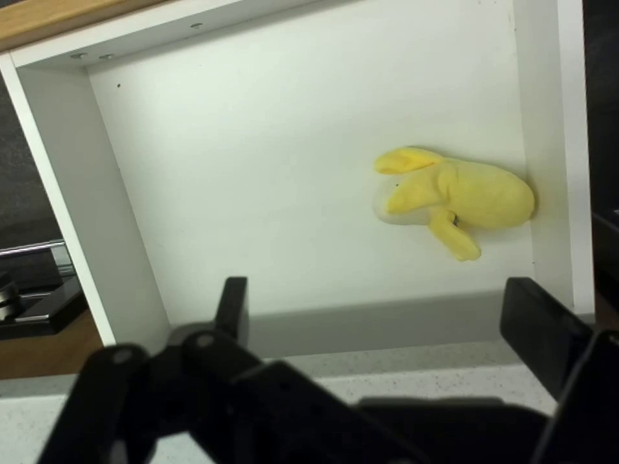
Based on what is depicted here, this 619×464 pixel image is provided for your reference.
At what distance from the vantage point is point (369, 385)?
0.309 metres

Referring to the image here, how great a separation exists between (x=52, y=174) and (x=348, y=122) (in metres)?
0.249

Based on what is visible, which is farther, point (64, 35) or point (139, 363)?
point (64, 35)

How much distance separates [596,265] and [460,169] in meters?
0.144

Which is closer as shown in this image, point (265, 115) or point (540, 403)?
point (540, 403)

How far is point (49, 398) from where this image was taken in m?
0.365

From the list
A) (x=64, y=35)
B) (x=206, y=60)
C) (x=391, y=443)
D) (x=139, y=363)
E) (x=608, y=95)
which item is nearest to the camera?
(x=391, y=443)

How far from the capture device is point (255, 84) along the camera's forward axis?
1.361ft

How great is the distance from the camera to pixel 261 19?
396mm

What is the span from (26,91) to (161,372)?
1.098 ft

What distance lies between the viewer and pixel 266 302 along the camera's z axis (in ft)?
1.599

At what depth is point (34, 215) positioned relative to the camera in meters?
1.331

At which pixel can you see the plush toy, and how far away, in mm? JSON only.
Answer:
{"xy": [485, 194], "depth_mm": 374}

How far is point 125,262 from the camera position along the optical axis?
449 mm

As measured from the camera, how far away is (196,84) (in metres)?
0.423

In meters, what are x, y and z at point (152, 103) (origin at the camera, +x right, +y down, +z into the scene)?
(-0.147, -0.121, 0.436)

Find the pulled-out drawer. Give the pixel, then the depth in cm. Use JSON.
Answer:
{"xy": [254, 161], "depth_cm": 43.9}

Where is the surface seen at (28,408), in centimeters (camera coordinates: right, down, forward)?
(-22.9, 14.4, 37.2)

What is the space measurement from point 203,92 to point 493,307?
1.087 feet
